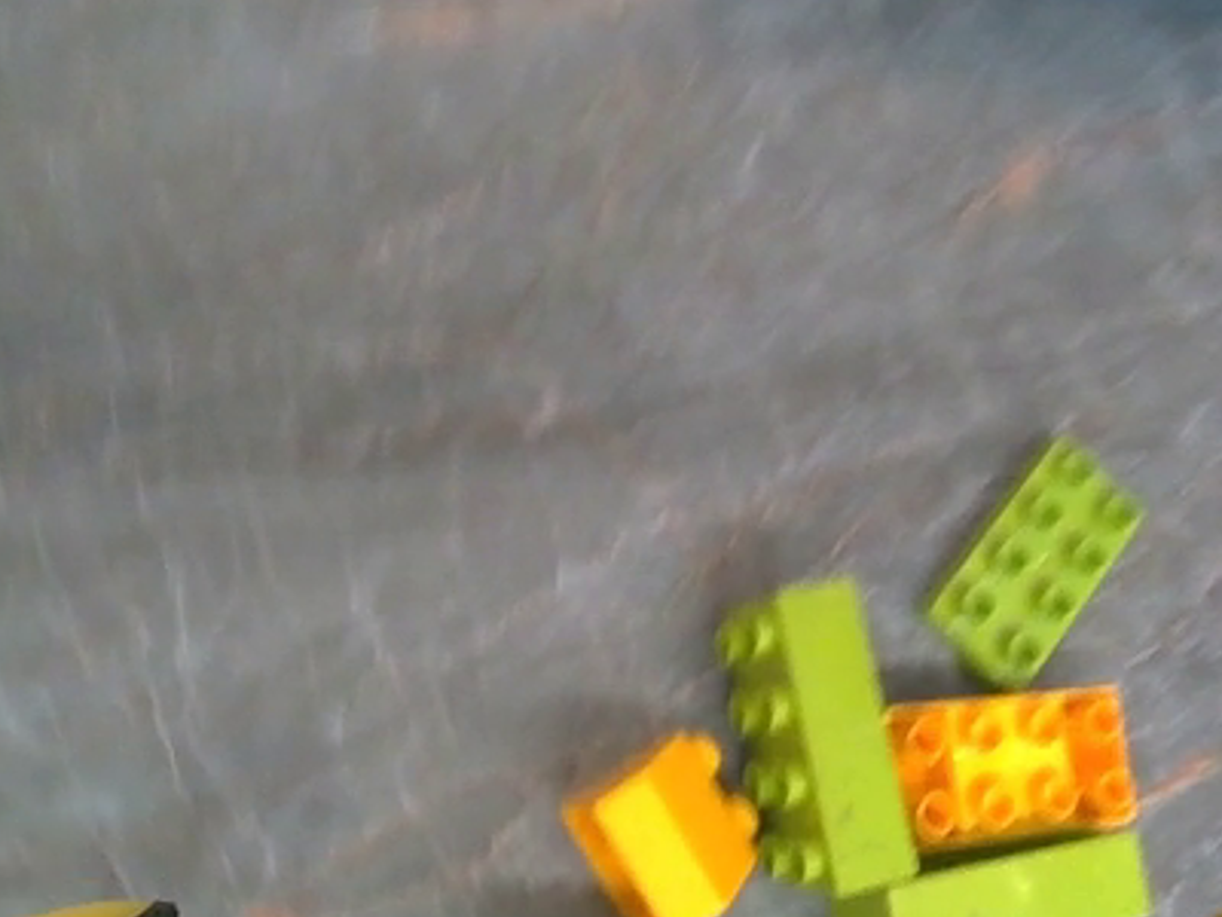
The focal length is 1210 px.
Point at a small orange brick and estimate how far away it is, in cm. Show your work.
Position in the image: (661, 832)
Endpoints: (630, 769), (721, 913)
Size in pixels = sqrt((721 - 630)^2 + (913 - 769)^2) = 170 px
Real size ≈ 3.3 cm
Distance = focal length * real size / size in pixels = 1210 * 3.3 / 170 = 23.5 cm
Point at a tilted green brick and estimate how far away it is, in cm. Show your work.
Position in the image: (1037, 563)
Endpoints: (985, 525), (1087, 604)
Size in pixels = sqrt((1087 - 985)^2 + (604 - 525)^2) = 129 px
Real size ≈ 3.3 cm
Distance = focal length * real size / size in pixels = 1210 * 3.3 / 129 = 31.0 cm
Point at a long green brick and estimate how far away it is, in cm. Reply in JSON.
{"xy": [823, 735], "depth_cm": 24.9}
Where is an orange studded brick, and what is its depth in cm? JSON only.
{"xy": [1012, 762], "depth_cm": 27.6}
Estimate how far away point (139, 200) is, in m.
0.260
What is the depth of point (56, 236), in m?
0.253
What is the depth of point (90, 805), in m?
0.232
